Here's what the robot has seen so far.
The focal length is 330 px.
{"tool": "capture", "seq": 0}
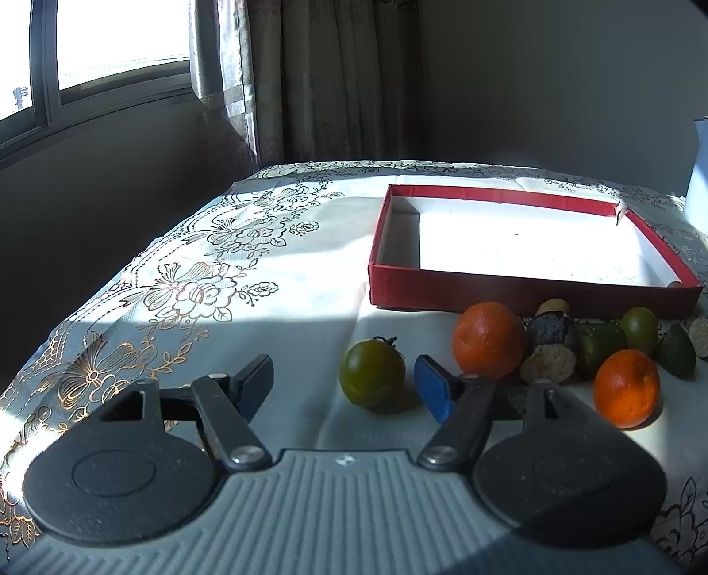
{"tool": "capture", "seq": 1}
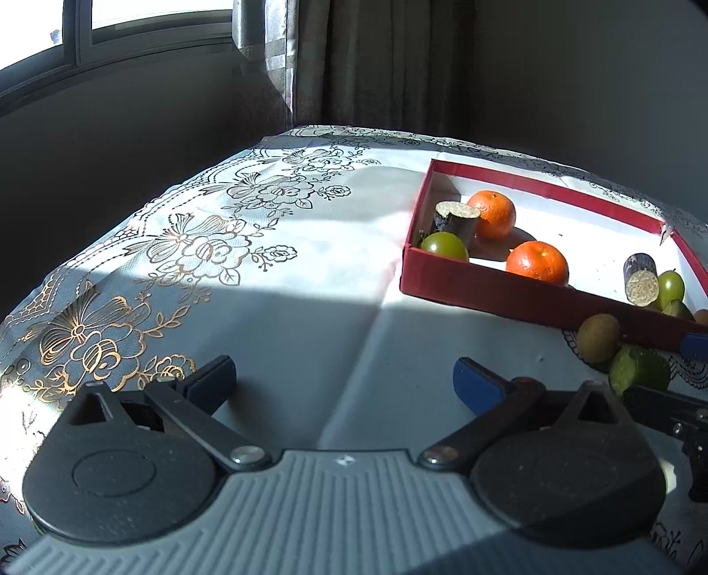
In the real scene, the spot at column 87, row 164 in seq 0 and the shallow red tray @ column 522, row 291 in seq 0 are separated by 77.1cm, point to point.
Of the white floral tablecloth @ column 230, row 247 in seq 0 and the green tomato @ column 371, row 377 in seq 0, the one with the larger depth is the white floral tablecloth.
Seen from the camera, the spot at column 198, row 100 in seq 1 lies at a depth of 60.0cm.
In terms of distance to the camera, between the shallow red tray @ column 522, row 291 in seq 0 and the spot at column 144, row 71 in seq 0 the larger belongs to the spot at column 144, row 71 in seq 0.
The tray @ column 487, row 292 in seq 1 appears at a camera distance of 17.6cm.
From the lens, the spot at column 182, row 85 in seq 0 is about 60.8cm away.
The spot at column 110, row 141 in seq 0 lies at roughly 53.1cm from the camera.
